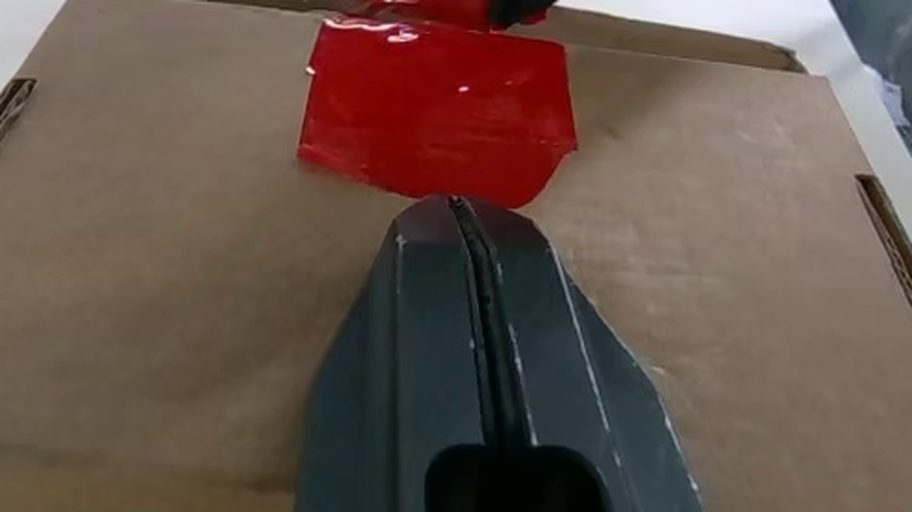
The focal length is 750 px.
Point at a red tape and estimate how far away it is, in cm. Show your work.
Position in the image: (423, 108)
Edge pixels: (310, 94), (573, 131)
Apparent span = √((573 − 310)² + (131 − 94)²) = 266 px
Real span ≈ 4.2 cm
Depth = focal length × real span / apparent span = 750 × 4.2 / 266 = 11.8 cm
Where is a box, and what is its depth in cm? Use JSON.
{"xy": [63, 390], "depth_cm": 8.3}
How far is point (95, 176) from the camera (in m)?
0.105
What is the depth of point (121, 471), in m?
0.078
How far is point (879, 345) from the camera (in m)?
0.096
